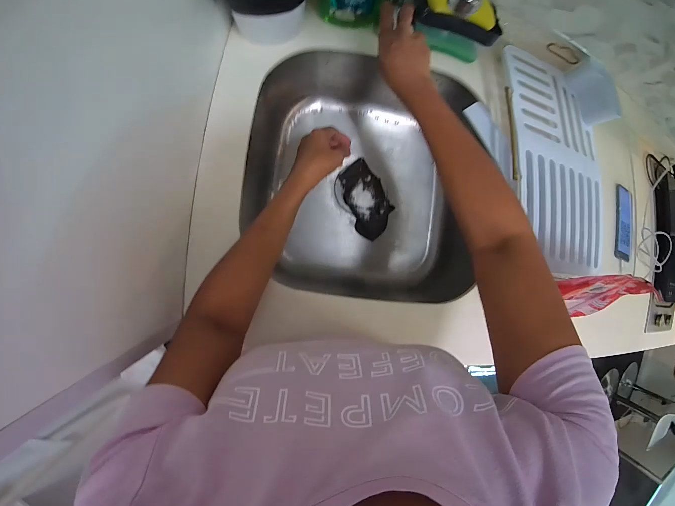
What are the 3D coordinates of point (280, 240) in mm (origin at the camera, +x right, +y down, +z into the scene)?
(-68, -15, 368)

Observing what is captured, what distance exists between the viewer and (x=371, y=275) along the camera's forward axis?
0.641 m

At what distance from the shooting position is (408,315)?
422mm

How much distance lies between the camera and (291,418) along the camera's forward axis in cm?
17.5

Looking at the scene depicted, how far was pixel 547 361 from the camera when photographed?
178 millimetres

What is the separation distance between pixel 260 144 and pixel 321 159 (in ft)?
0.720

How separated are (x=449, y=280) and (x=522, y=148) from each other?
289 millimetres

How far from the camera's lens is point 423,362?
0.739ft

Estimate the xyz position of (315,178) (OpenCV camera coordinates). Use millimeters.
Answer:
(-27, -93, 377)

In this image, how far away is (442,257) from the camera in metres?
0.595

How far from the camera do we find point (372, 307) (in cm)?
41.5

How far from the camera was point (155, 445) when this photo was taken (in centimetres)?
13.4

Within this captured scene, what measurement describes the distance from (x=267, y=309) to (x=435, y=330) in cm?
24.2

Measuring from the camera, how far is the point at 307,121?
1.942 ft

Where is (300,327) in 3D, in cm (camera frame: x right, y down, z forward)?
(-4.8, 9.9, 40.3)
